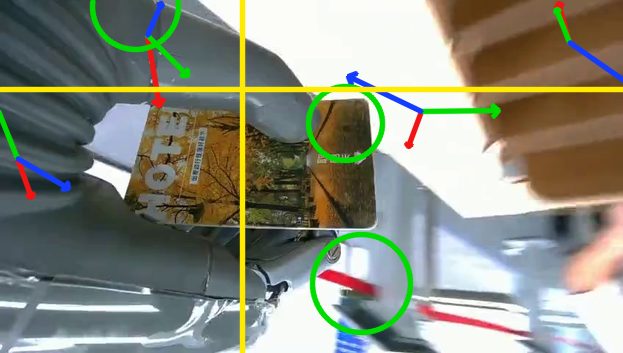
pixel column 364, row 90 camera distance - 0.30 metres
